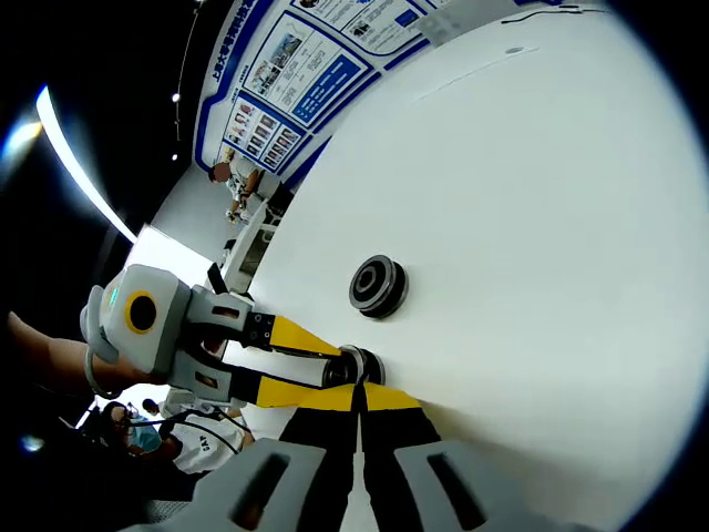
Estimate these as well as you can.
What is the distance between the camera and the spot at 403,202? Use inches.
8.3
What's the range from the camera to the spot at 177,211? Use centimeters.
320.2
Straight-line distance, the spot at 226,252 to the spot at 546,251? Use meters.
3.505
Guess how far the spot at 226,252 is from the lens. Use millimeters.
2965
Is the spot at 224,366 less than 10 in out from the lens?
Yes.
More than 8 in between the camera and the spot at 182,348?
No.
